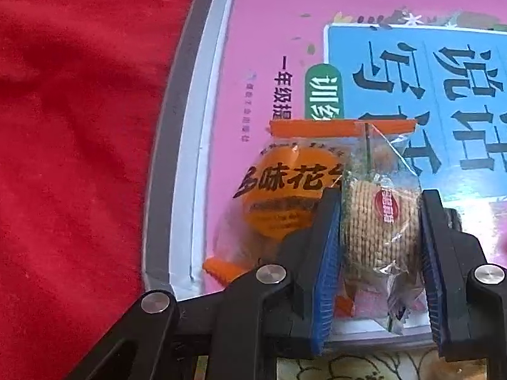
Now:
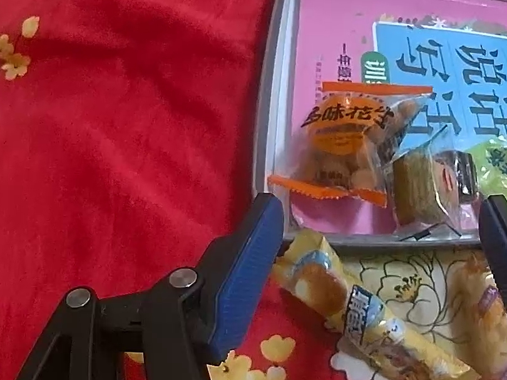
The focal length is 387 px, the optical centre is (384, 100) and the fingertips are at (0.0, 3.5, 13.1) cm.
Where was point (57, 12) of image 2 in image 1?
out of view
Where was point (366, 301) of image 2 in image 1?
out of view
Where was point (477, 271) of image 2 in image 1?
[458, 371]
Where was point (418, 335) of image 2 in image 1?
out of view
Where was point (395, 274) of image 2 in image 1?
[345, 374]
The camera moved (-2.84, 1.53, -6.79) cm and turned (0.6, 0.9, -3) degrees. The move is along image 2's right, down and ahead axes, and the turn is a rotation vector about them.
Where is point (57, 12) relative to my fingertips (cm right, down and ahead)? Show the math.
In image 1: out of view, so can't triangulate
Estimated depth ≈ 20.1 cm
Right of the camera ≈ -23.8 cm
Down from the camera ≈ -6.5 cm
From the fingertips = (right, down, depth) - fingertips = (-23.8, -6.5, 20.1) - (0.0, 3.5, 13.1) = (-23.8, -10.0, 7.0) cm
Between the fingers? no
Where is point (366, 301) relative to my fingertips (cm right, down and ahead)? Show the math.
In image 1: out of view, so can't triangulate
Estimated depth ≈ 15.7 cm
Right of the camera ≈ -0.8 cm
Down from the camera ≈ 9.0 cm
From the fingertips = (right, down, depth) - fingertips = (-0.8, 9.0, 15.7) - (0.0, 3.5, 13.1) = (-0.8, 5.5, 2.6) cm
Between the fingers? no
